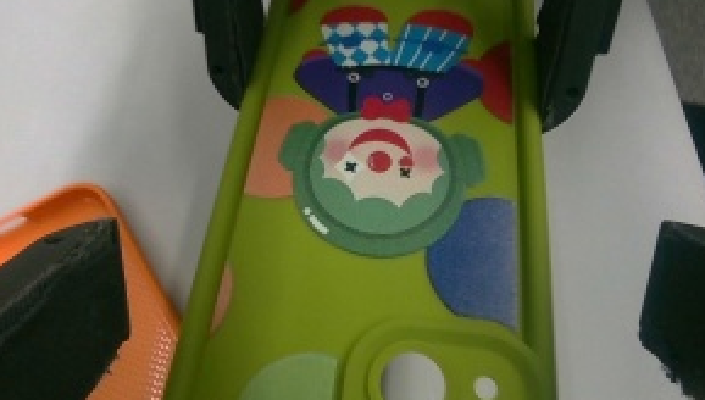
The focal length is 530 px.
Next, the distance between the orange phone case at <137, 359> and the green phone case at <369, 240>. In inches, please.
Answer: 4.3
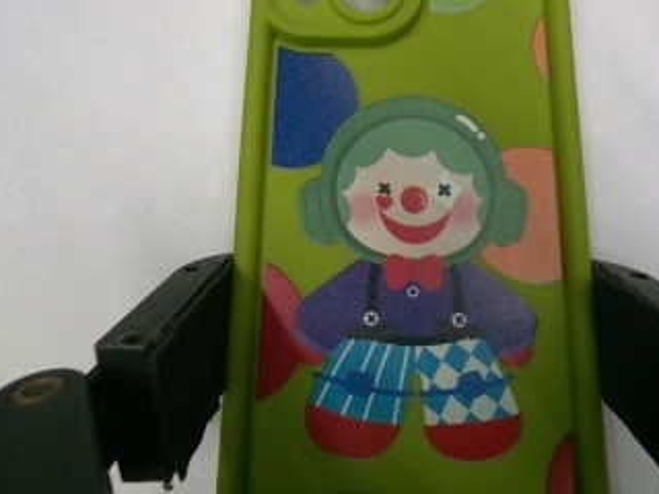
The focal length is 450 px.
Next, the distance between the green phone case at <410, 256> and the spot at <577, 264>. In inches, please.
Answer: 1.2
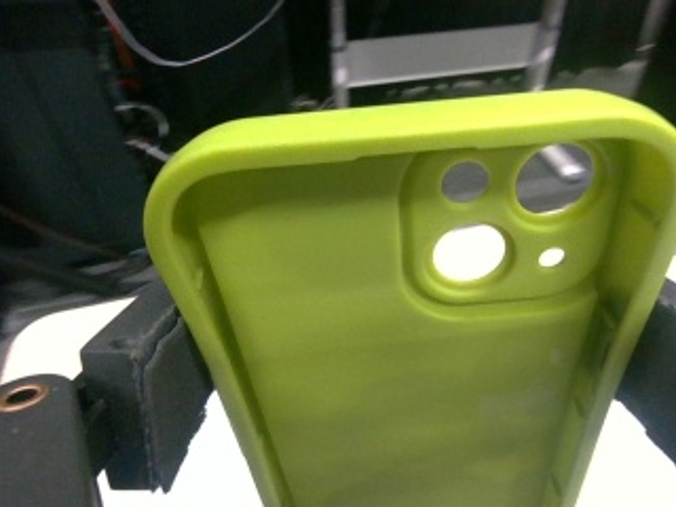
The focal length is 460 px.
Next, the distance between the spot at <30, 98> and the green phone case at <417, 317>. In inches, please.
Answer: 45.0
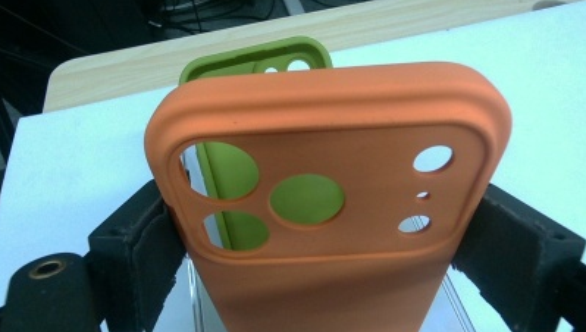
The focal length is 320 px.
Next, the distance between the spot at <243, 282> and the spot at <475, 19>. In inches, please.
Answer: 15.7
